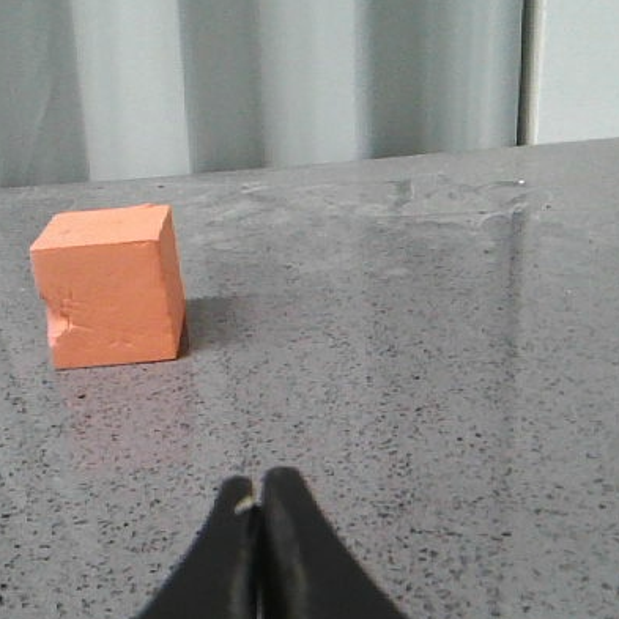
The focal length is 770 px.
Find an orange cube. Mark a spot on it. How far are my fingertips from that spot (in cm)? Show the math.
Where the fingertips would meet: at (276, 531), depth ≈ 11.7 cm
Orange cube: at (106, 265), depth ≈ 35.2 cm
Forward = object depth - fingertip depth = 35.2 - 11.7 = 23.5 cm
Right of the fingertips ≈ -7.1 cm
Down from the fingertips ≈ -5.6 cm
Straight-line distance = sqrt(forward^2 + right^2 + down^2) = sqrt(23.5^2 + (-7.1)^2 + (-5.6)^2) = 25.2 cm
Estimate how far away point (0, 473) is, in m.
0.297
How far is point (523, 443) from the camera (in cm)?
28.7
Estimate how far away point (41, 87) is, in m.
0.705
